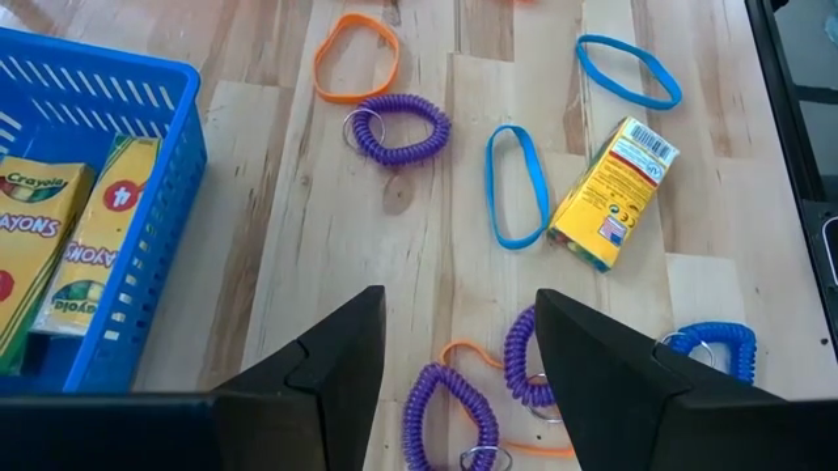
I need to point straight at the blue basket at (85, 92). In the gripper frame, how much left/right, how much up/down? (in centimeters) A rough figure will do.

Move 17 centimeters left and 5 centimeters up.

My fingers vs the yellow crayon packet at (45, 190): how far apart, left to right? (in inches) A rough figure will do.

About 7 inches left, I think.

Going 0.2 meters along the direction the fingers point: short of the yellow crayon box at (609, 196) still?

no

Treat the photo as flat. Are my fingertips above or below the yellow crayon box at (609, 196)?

The fingertips appear below the yellow crayon box at (609, 196) in the photo.

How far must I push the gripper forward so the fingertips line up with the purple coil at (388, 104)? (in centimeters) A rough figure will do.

Roughly 16 centimeters ahead of the tips.

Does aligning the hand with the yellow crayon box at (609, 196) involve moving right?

yes

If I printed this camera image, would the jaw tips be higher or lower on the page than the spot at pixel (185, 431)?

In the camera image, the jaw tips appear higher than the spot at pixel (185, 431).

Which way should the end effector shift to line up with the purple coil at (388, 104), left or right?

Easy: left.

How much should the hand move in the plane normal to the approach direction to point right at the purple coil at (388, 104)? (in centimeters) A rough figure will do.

Shift 3 centimeters left and 4 centimeters up.

